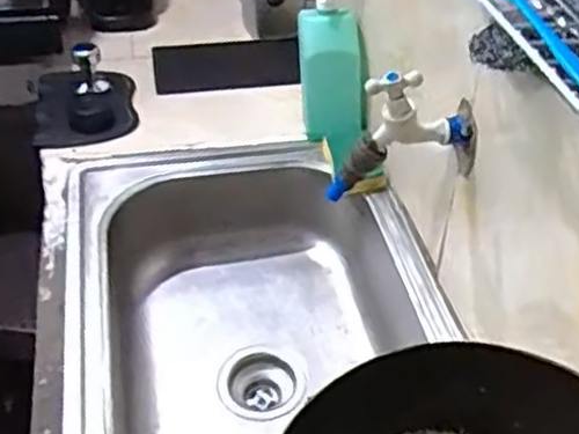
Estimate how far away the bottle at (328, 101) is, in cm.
109.3
